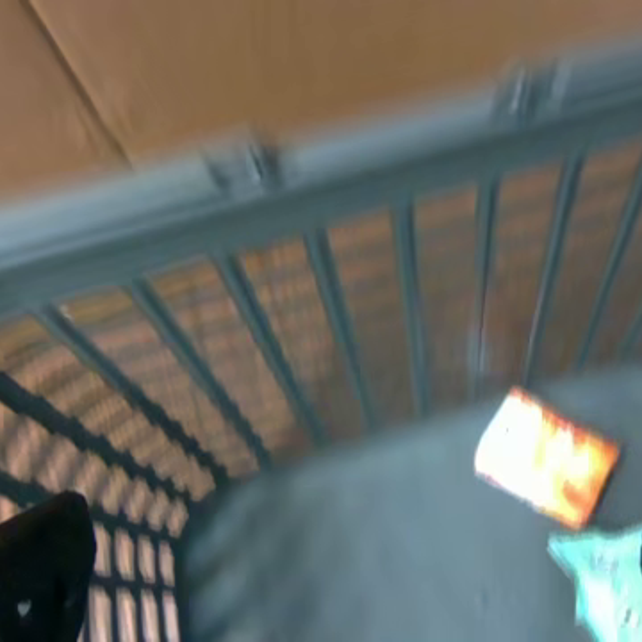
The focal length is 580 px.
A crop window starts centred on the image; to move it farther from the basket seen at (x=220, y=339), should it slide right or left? Right.
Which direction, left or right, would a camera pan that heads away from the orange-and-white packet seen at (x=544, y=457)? Left.
